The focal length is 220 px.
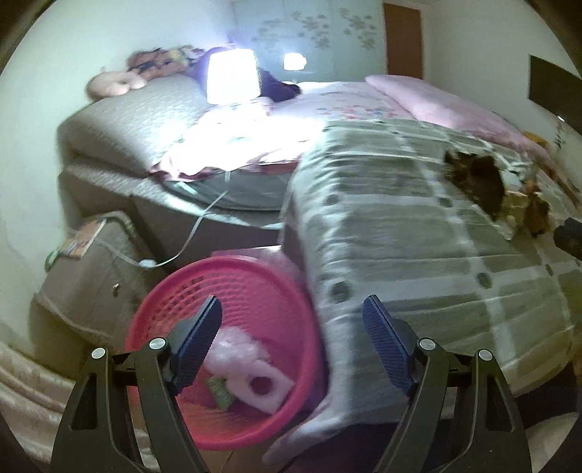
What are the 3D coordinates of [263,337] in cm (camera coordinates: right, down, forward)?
(-4.6, 15.6, 34.3)

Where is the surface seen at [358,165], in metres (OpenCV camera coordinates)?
(0.080, -0.092, 0.250)

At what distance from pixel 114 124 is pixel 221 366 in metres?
0.922

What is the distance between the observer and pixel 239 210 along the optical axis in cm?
73.7

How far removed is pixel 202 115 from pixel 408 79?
169.5 centimetres

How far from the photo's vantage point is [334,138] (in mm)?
311

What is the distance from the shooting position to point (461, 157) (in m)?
0.200

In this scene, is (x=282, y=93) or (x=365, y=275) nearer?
(x=365, y=275)

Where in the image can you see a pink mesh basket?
[233, 284]

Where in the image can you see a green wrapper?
(220, 391)

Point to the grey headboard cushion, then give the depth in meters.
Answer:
[138,120], 0.673 meters

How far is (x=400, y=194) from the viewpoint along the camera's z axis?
0.209 meters

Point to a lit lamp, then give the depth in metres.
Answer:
[233, 76], 0.545 metres

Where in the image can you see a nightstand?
(91, 262)

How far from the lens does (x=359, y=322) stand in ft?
0.418

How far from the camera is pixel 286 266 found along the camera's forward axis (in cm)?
45.5

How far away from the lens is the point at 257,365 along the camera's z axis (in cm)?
27.0

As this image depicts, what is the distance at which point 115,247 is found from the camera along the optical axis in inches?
23.86

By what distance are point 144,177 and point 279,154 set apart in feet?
1.713

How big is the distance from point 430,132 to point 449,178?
19.5cm

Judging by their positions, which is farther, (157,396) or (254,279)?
(254,279)
